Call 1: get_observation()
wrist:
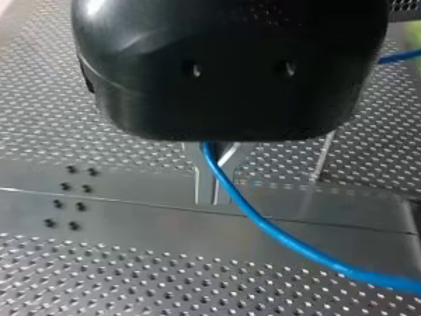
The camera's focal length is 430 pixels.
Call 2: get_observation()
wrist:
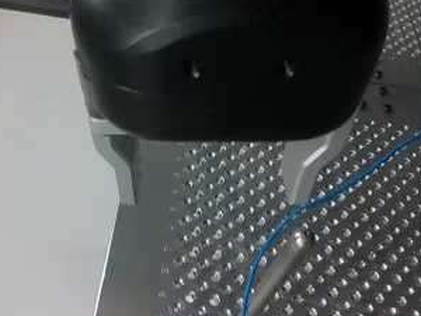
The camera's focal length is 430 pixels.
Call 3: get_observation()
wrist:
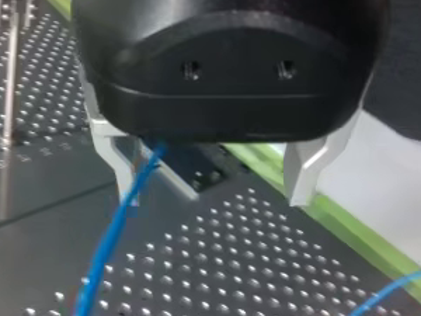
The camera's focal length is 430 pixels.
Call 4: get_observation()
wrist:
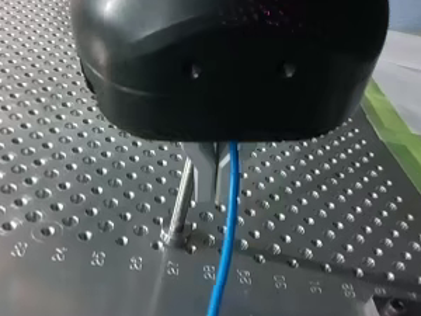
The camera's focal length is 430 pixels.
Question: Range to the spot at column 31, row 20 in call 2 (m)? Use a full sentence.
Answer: Judging by eye, the spot at column 31, row 20 in call 2 is 0.577 meters from the camera.

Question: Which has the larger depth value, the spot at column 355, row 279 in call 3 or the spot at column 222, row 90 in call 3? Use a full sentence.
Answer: When the spot at column 355, row 279 in call 3 and the spot at column 222, row 90 in call 3 are compared by camera distance, the farther is the spot at column 355, row 279 in call 3.

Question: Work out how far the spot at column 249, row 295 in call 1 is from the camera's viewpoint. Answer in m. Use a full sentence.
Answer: In camera coordinates, the spot at column 249, row 295 in call 1 has a depth of 0.469 meters.

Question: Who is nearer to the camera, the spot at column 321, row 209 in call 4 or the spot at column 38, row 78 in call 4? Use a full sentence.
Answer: The nearer to the camera, of the spot at column 321, row 209 in call 4 and the spot at column 38, row 78 in call 4, is the spot at column 321, row 209 in call 4.

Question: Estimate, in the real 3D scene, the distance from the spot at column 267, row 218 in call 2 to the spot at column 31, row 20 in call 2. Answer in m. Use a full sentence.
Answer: The spot at column 267, row 218 in call 2 and the spot at column 31, row 20 in call 2 are 0.422 meters apart.

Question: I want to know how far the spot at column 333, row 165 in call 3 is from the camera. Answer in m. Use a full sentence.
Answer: Relative to the camera, the spot at column 333, row 165 in call 3 sits at a depth of 0.524 meters.

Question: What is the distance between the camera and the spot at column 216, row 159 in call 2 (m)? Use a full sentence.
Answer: Measured from the camera, the spot at column 216, row 159 in call 2 is 0.437 meters away.

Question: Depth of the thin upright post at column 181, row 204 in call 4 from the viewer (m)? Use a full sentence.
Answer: The estimated depth of the thin upright post at column 181, row 204 in call 4 from the camera is 0.228 meters.

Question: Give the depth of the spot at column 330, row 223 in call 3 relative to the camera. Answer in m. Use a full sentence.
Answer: The spot at column 330, row 223 in call 3 is at a depth of 0.429 meters.

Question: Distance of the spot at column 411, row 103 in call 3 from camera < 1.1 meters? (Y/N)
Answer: Y.

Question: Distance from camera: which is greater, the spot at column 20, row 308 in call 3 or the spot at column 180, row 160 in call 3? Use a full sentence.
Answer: Comparing the spot at column 180, row 160 in call 3 and the spot at column 20, row 308 in call 3, the more distant object is the spot at column 180, row 160 in call 3.

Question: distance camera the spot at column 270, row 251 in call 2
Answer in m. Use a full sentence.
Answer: The distance between the lens and the spot at column 270, row 251 in call 2 is 0.385 meters.

